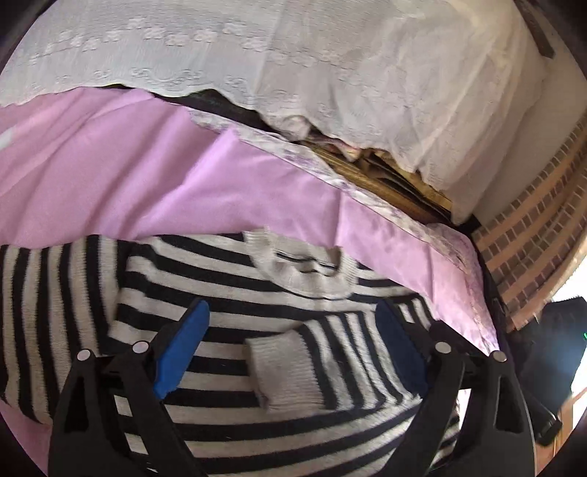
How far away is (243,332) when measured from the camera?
178 millimetres

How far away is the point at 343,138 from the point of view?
19.42 inches

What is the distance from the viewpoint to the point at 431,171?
551 millimetres

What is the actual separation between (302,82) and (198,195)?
357 millimetres

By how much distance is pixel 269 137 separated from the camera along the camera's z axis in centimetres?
43.0

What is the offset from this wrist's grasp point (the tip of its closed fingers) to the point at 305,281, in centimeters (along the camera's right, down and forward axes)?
(1.6, 1.1, 12.0)

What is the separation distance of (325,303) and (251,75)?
476 millimetres

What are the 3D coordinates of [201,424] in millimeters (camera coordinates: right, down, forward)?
(-62, 128, 108)

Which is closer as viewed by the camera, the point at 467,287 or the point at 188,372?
the point at 188,372

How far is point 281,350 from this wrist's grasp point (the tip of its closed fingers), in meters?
0.08

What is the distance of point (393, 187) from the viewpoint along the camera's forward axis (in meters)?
0.60

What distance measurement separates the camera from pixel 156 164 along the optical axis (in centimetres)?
24.1

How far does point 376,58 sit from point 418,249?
439mm

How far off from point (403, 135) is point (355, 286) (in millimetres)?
418

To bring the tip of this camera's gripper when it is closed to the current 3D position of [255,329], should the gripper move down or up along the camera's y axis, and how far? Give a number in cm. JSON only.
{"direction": "down", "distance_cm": 4.3}

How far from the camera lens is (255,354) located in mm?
165

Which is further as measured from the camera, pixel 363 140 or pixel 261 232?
pixel 363 140

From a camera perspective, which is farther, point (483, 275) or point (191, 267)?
point (483, 275)

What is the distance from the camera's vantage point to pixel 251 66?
37.9 centimetres

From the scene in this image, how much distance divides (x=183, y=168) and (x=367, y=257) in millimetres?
309

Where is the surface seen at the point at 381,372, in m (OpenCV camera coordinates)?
(0.099, 0.145, 0.204)

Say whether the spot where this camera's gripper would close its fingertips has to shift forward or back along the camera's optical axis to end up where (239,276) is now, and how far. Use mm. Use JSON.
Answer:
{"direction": "forward", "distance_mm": 85}

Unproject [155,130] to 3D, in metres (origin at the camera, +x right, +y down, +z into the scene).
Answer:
(-0.211, -0.171, 0.273)

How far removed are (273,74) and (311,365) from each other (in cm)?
52.7

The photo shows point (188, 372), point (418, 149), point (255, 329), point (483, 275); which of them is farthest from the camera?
point (483, 275)

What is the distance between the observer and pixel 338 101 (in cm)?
43.1

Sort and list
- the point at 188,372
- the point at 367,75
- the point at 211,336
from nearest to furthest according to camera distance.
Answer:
1. the point at 188,372
2. the point at 211,336
3. the point at 367,75
